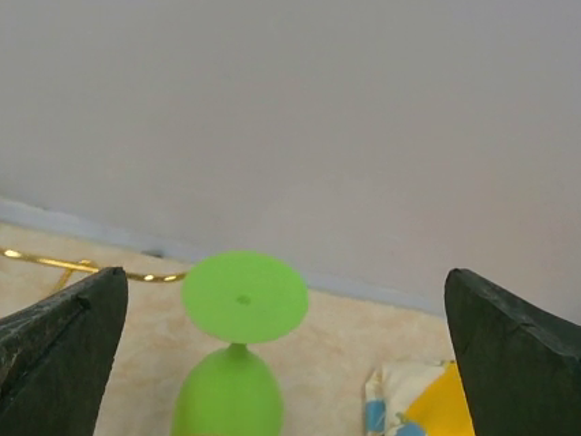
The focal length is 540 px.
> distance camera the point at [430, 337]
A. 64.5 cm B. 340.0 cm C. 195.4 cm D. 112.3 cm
A
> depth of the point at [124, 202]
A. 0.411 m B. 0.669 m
B
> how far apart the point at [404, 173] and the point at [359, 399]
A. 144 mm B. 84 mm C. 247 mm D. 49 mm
C
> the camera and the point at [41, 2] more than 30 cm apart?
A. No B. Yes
B
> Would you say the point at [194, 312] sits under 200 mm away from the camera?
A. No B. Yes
A
